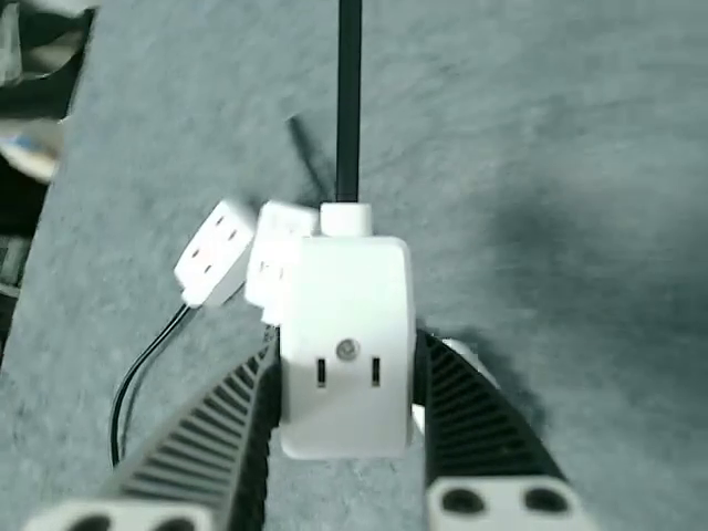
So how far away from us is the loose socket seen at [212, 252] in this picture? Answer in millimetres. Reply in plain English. The loose socket seen at [212, 252] sits about 264 millimeters away.
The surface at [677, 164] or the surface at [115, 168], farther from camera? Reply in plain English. The surface at [115, 168] is farther.
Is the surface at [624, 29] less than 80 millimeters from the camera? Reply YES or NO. NO
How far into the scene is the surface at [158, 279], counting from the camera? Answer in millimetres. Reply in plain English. Maybe 320 millimeters.
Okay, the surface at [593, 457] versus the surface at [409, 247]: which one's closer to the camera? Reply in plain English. Pretty sure it's the surface at [593, 457].
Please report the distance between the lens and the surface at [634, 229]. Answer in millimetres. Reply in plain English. Depth: 183 millimeters.
